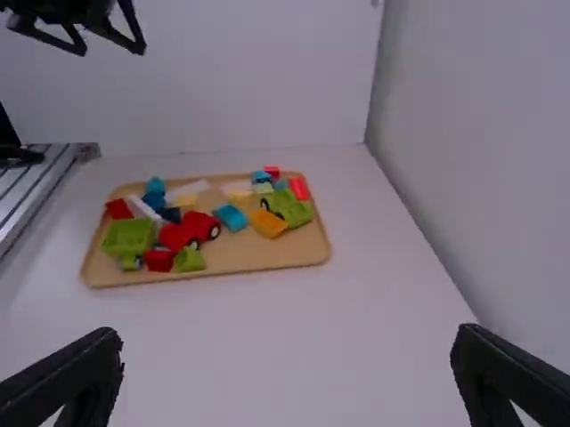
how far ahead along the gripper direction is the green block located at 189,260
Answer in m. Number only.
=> 0.358
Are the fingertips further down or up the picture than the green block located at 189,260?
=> Down.
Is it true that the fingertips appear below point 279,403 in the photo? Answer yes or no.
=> No.
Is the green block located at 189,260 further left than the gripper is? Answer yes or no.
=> Yes.
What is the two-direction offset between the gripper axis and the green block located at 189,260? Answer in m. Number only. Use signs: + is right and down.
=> (-0.143, 0.204)
